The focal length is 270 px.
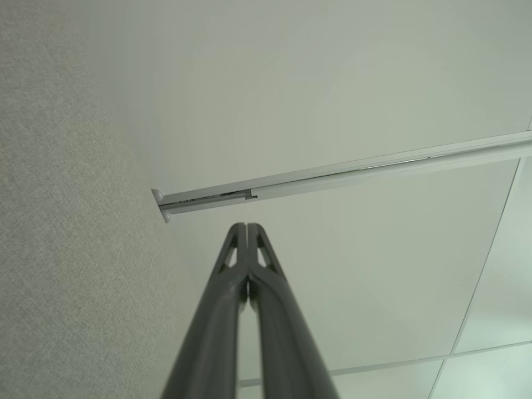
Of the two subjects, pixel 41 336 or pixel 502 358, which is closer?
pixel 41 336

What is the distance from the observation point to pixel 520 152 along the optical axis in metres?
0.612

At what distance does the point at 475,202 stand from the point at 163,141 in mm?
850

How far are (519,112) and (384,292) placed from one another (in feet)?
2.056

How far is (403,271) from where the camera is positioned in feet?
2.923

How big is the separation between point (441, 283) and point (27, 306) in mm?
1067

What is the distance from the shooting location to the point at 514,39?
56.5cm

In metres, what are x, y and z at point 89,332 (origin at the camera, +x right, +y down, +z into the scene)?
(-0.136, 0.103, 0.202)

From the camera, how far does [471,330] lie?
1023 mm

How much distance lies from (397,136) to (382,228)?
0.271 meters

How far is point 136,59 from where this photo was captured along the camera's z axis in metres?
0.570

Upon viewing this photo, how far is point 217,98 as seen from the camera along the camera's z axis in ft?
2.035

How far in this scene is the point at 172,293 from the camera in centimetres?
37.6

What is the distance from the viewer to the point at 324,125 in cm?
66.4

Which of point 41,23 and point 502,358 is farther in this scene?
point 502,358

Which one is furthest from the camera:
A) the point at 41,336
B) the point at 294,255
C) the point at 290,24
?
the point at 294,255

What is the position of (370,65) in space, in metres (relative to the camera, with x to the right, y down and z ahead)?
(0.230, -0.294, 0.598)

